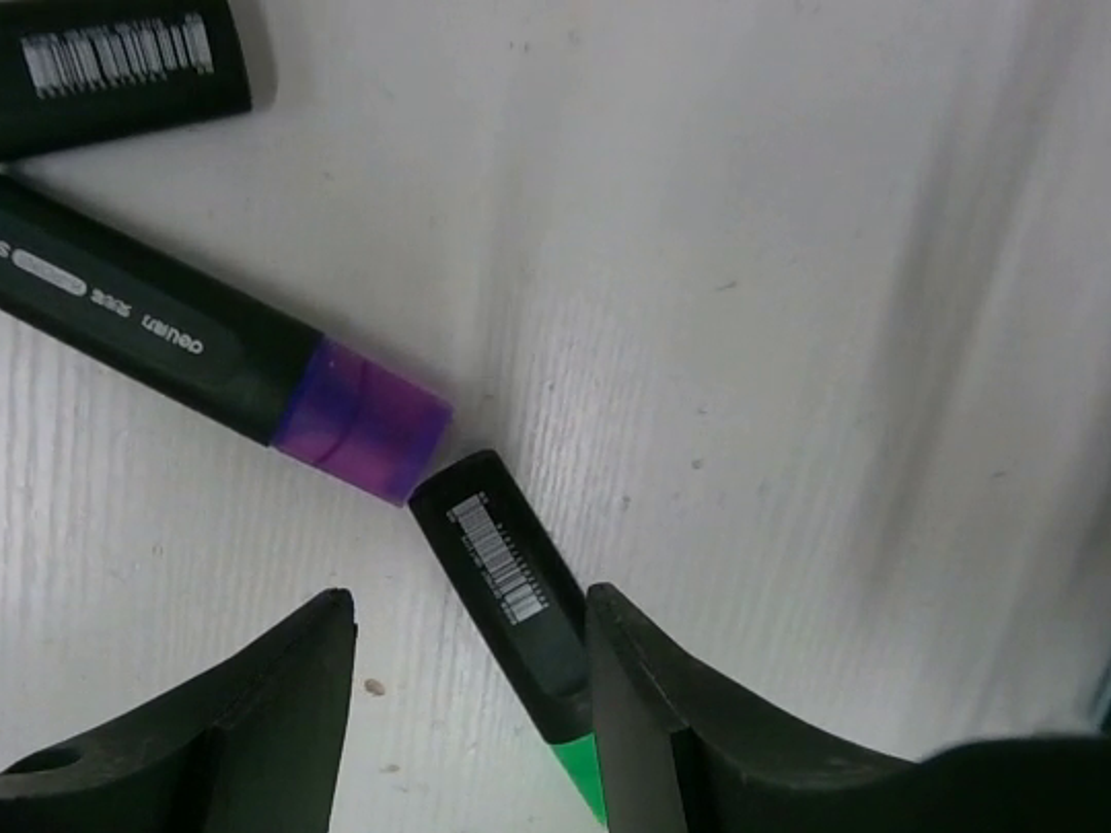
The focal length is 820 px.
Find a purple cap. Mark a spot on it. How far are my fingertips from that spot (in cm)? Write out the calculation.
Where the fingertips would meet: at (469, 605), depth ≈ 14.9 cm
Purple cap: at (359, 422), depth ≈ 17.3 cm
Forward = object depth - fingertip depth = 17.3 - 14.9 = 2.4 cm
Right of the fingertips ≈ -2.4 cm
Down from the fingertips ≈ -3.6 cm
Straight-line distance = √(forward² + right² + down²) = √(2.4² + (-2.4)² + (-3.6)²) = 4.9 cm
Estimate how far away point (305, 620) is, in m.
0.123
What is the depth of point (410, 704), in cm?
21.0
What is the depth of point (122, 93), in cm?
15.3
